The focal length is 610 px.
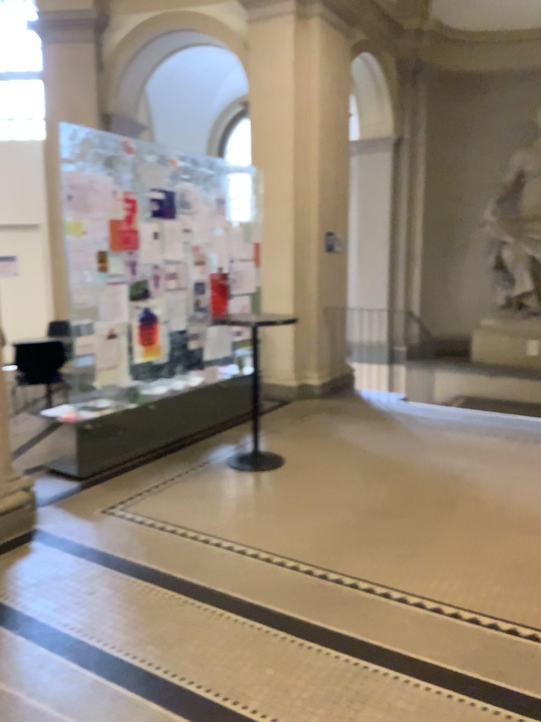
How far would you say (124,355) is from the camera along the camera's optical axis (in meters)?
4.56

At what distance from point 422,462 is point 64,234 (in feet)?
9.90

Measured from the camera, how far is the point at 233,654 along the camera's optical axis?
2379 mm

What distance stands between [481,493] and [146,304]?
277cm

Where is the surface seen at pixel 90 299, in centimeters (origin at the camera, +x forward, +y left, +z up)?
(419, 125, 41)

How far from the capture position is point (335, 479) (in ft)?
14.0

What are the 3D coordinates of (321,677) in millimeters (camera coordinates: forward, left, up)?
(2248, -183, -1176)

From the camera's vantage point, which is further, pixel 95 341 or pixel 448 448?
pixel 448 448

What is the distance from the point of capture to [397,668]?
2287 mm

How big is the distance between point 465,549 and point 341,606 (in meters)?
0.88

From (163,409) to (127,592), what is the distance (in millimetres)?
2224

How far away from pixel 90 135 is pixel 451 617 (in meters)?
3.61

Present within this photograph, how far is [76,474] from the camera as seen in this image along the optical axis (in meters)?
4.22

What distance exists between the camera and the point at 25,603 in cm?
273

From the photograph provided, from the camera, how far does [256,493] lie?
402 cm

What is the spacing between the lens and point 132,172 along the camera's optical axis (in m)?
4.42

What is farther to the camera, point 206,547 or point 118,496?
point 118,496

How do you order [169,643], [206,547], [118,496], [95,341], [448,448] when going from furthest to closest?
[448,448] → [95,341] → [118,496] → [206,547] → [169,643]

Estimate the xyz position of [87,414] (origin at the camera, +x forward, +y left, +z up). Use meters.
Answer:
(4.30, 1.30, -0.39)

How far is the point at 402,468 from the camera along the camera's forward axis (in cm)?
445

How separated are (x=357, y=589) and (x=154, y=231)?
306 centimetres

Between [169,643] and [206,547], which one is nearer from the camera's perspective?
[169,643]

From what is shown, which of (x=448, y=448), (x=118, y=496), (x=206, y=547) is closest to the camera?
(x=206, y=547)
